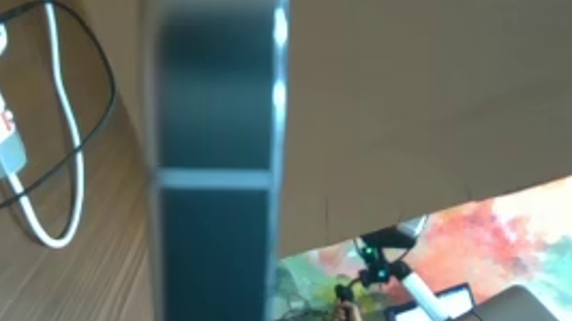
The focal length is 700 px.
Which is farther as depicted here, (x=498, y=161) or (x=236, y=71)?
(x=498, y=161)

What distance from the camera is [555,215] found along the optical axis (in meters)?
2.660

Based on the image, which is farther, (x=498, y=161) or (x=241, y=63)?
(x=498, y=161)

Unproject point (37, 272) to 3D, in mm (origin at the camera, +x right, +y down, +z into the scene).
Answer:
(-234, 106, 637)

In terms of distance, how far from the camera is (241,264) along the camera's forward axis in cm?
5.4

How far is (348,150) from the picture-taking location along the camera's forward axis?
1.005 meters

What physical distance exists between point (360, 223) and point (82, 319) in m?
0.483

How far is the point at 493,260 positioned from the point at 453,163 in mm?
1771

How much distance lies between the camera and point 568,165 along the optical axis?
3.402 feet

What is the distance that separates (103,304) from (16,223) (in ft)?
0.545

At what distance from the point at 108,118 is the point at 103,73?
2.93 inches

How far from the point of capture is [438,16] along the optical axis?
0.941m

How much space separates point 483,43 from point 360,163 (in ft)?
0.765

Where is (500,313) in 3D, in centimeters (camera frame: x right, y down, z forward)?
(4.5, 3.2, 15.2)

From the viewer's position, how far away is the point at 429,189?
103.8 centimetres

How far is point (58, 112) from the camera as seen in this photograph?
0.783m

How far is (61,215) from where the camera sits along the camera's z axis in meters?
0.716

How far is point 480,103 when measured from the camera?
99.1cm

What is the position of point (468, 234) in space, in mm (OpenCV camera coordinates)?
(660, 270, 2627)

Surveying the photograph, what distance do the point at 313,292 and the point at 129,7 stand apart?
5.777ft
